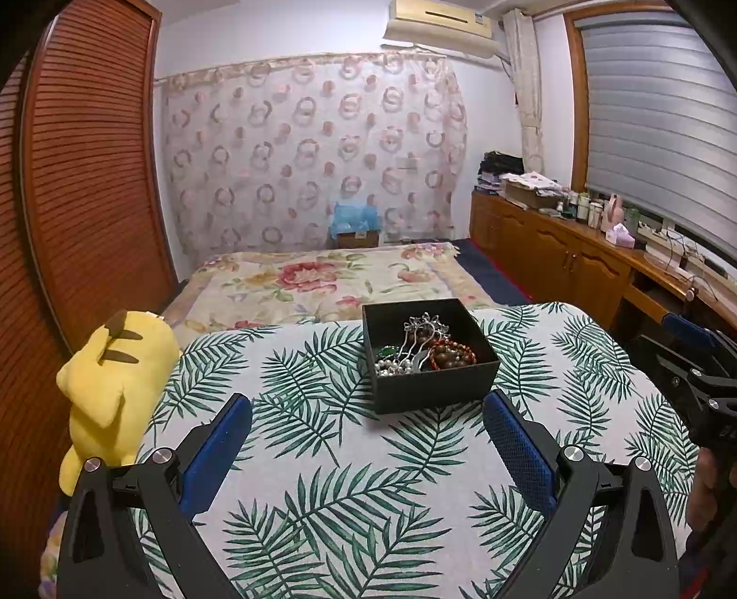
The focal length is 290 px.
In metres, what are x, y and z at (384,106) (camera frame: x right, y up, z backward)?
(0.117, 1.409, -1.754)

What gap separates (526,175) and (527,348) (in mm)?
1790

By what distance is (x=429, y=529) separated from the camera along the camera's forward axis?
0.554ft

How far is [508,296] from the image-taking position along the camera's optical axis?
1.057 metres

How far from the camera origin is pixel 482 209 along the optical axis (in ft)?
6.814

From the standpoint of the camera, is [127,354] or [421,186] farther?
[421,186]

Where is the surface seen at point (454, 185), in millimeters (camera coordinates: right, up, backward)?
(683, 913, -2095)

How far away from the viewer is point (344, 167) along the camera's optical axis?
194.6 centimetres

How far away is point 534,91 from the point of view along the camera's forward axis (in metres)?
1.471

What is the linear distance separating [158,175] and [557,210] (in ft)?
8.999

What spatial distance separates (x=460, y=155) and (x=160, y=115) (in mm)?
2349

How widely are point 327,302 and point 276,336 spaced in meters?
0.639

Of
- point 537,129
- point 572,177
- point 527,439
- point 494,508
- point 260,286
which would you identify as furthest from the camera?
point 537,129

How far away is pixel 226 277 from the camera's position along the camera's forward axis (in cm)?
116.4

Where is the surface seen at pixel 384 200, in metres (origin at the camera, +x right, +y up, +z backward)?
(0.119, 0.750, -2.100)

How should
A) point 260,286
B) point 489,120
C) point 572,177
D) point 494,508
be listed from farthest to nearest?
1. point 489,120
2. point 572,177
3. point 260,286
4. point 494,508

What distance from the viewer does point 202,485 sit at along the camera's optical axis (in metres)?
0.060

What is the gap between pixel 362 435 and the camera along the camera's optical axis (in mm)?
255

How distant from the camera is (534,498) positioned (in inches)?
2.30

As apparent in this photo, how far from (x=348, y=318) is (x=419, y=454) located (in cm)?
69.2

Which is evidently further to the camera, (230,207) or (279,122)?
(230,207)

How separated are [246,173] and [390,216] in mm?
1133

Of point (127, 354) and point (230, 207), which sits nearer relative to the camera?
point (127, 354)
